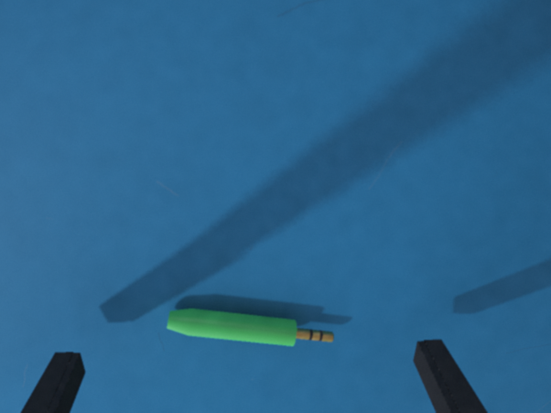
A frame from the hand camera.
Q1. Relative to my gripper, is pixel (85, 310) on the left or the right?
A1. left

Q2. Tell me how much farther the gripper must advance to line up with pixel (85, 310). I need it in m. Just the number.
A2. 0.011

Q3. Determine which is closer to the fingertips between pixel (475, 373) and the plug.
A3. plug

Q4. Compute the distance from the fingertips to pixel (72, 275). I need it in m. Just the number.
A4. 0.062

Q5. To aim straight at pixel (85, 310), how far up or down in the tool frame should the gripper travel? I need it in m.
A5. up by 0.011

